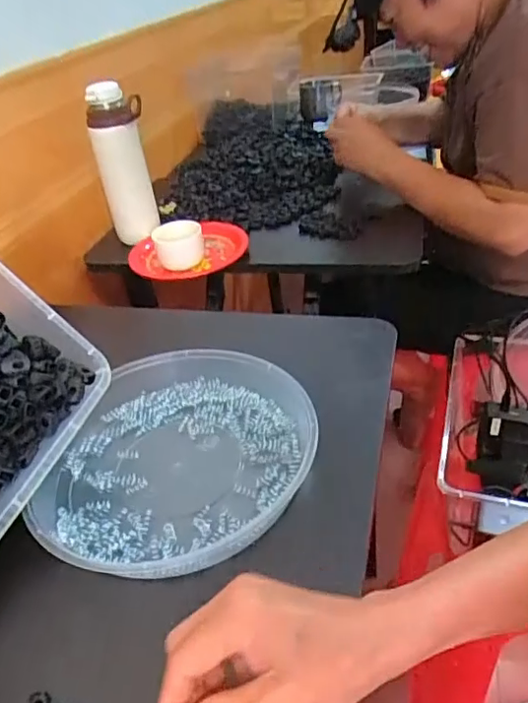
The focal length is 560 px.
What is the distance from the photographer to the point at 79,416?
449 millimetres

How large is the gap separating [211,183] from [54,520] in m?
0.63

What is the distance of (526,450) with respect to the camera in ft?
2.42

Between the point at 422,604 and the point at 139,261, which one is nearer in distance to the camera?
the point at 422,604

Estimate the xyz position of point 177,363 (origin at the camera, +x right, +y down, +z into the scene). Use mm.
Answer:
(-84, 12, 548)

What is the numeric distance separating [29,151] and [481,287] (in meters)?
0.72

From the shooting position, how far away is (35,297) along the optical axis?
1.520 ft

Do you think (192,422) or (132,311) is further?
(132,311)

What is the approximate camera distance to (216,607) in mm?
283

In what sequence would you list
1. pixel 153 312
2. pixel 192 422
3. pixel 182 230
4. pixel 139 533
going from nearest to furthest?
pixel 139 533 < pixel 192 422 < pixel 153 312 < pixel 182 230

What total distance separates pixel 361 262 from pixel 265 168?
0.33m

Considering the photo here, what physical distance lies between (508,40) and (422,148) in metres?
0.37

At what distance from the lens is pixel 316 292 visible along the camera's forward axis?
90.8 cm

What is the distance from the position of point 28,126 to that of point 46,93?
0.175 feet

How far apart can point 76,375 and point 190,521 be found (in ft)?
0.51

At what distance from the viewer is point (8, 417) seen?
426 millimetres

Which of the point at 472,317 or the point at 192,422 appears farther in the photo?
the point at 472,317

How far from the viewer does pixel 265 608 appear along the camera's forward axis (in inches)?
10.77

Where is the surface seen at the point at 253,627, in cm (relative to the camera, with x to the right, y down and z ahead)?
(-0.5, 13.2, 26.7)

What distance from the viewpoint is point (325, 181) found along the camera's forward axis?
0.96 meters

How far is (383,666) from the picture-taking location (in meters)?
0.27

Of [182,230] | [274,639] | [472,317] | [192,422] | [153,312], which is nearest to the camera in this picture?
[274,639]

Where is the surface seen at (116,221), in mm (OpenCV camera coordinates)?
(-232, -206, 881)
